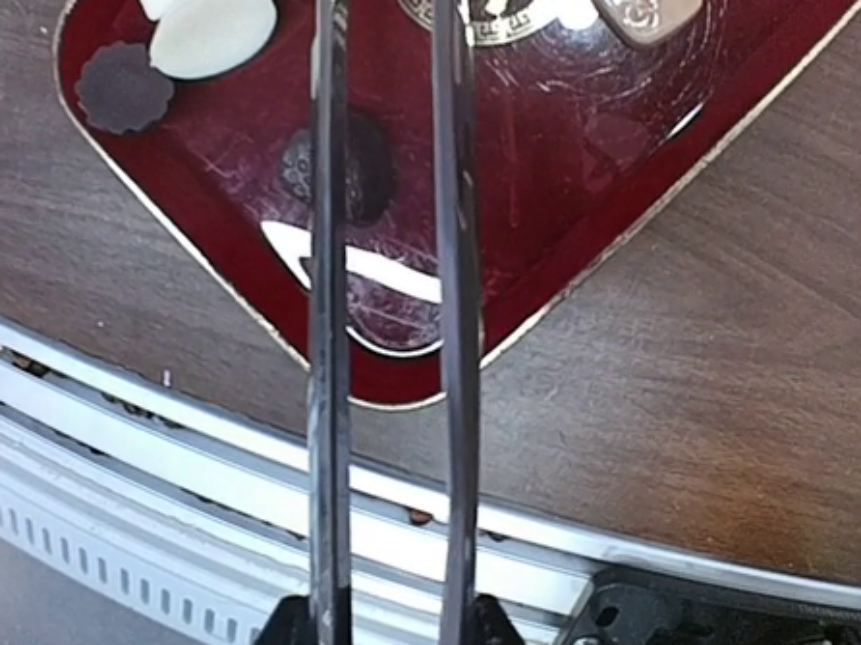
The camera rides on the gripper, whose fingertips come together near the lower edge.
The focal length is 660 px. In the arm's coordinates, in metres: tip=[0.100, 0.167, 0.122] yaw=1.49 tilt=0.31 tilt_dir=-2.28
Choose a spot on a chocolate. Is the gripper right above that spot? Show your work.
Chocolate: at (371, 165)
Where the gripper would land: (389, 621)
Offset right in the picture ≈ -0.030 m
Offset up in the picture ≈ 0.062 m
Picture right, in the arm's axes = (cos(yaw), sin(yaw)) = (cos(1.49), sin(1.49)) = (0.081, 0.997)
Picture up, in the arm's axes = (-sin(yaw), cos(yaw)) = (-0.997, 0.081)
Move = offset right × picture right + offset up × picture up = -0.030 × (0.081, 0.997) + 0.062 × (-0.997, 0.081) = (-0.064, -0.025) m
Goal = tip + move = (0.100, 0.167) + (-0.064, -0.025) = (0.036, 0.142) m
Distance to move = √((-0.064)² + (-0.025)²) = 0.069 m
Lined up (within 0.02 m)? 0.069 ≥ 0.02, so no
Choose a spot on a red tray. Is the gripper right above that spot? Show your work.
Red tray: at (597, 126)
Where the gripper would land: (389, 621)
Offset right in the picture ≈ 0.032 m
Offset up in the picture ≈ 0.073 m
Picture right, in the arm's axes = (cos(yaw), sin(yaw)) = (cos(1.49), sin(1.49)) = (0.081, 0.997)
Picture up, in the arm's axes = (-sin(yaw), cos(yaw)) = (-0.997, 0.081)
Move = offset right × picture right + offset up × picture up = 0.032 × (0.081, 0.997) + 0.073 × (-0.997, 0.081) = (-0.070, 0.038) m
Goal = tip + move = (0.100, 0.167) + (-0.070, 0.038) = (0.030, 0.205) m
Distance to move = √((-0.070)² + 0.038²) = 0.080 m
Lined up (within 0.02 m)? 0.080 ≥ 0.02, so no
